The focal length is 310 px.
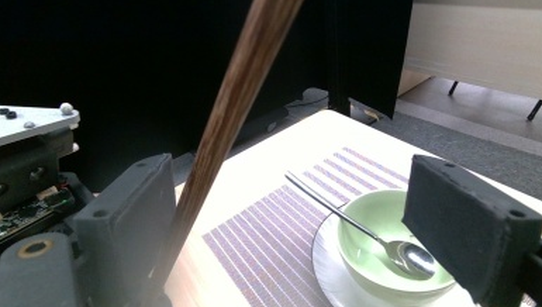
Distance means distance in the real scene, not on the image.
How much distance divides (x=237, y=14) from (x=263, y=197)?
1.048 m

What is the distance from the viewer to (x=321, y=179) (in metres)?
0.485

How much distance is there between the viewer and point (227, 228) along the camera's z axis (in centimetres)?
43.6

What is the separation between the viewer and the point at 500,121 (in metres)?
1.572

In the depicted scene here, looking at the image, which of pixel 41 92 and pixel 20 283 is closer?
pixel 20 283

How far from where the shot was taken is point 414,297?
0.266 m

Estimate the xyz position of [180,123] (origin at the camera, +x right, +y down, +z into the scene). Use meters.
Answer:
(-0.401, -0.135, 1.352)

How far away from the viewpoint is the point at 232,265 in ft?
1.265

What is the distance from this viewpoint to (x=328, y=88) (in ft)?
5.638

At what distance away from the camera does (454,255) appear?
81 mm

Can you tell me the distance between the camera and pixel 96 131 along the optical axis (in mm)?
1149

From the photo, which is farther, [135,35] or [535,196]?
[535,196]

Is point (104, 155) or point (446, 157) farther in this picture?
point (446, 157)

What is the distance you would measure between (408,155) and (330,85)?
1.264 m

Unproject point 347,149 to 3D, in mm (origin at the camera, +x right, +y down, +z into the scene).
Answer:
(132, -6, 533)

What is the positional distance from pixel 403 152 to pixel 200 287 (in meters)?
0.369

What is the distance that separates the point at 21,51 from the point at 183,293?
3.209 ft

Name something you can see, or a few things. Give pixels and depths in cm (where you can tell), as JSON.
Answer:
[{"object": "spoon", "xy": [359, 227], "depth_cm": 32.7}, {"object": "chopstick", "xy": [234, 95]}]
